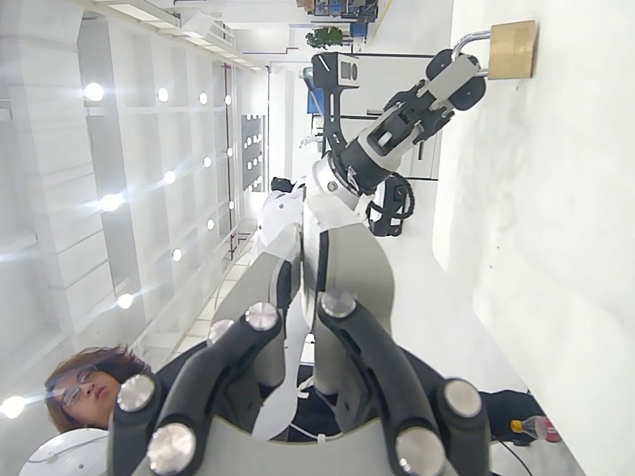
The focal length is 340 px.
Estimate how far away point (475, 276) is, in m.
0.377
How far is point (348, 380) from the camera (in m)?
0.086
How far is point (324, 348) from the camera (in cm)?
9.2
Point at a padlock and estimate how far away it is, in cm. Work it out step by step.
Location: (513, 51)
Edge pixels: (493, 25), (497, 79)
Size in the image = √((497 − 493)² + (79 − 25)²) = 54 px
Actual size ≈ 4.3 cm
Depth = focal length × actual size / size in the image = 340 × 4.3 / 54 = 27.1 cm
